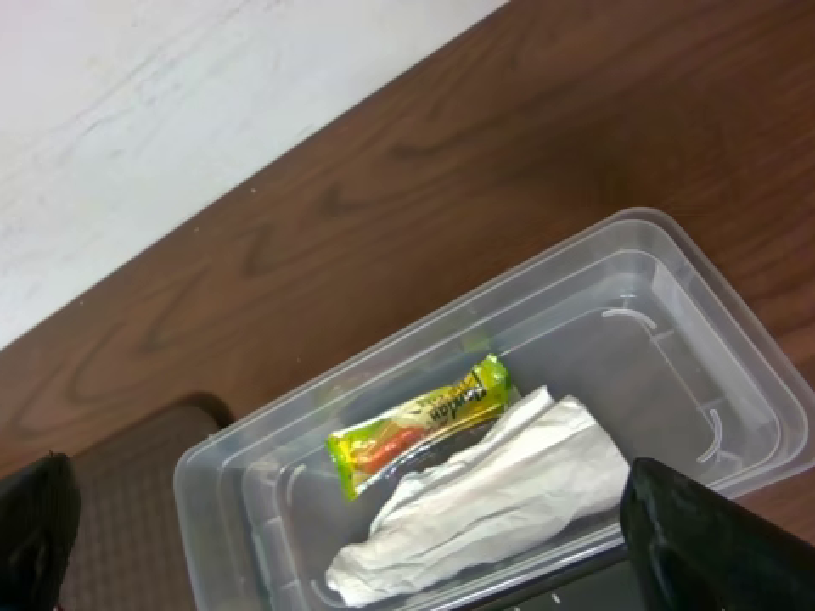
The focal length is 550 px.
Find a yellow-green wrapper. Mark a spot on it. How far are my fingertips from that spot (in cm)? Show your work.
Where the fingertips would meet: at (342, 505), depth: about 9.5 cm
Yellow-green wrapper: at (420, 426), depth: about 35.8 cm
Ahead = object depth - fingertip depth = 35.8 - 9.5 = 26.3 cm
Right of the fingertips: about 5.0 cm
Down from the fingertips: about 4.6 cm
Distance = sqrt(ahead^2 + right^2 + down^2) = sqrt(26.3^2 + 5.0^2 + 4.6^2) = 27.2 cm
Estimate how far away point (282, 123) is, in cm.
50.0
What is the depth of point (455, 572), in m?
0.33
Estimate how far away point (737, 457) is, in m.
0.29
